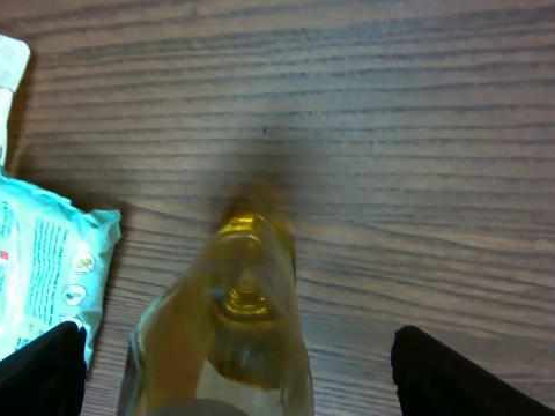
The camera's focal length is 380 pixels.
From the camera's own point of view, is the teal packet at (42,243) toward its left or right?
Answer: Left.
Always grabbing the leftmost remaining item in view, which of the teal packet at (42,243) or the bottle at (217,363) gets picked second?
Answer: The bottle.
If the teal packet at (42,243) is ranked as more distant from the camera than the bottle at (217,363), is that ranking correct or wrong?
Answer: Correct.
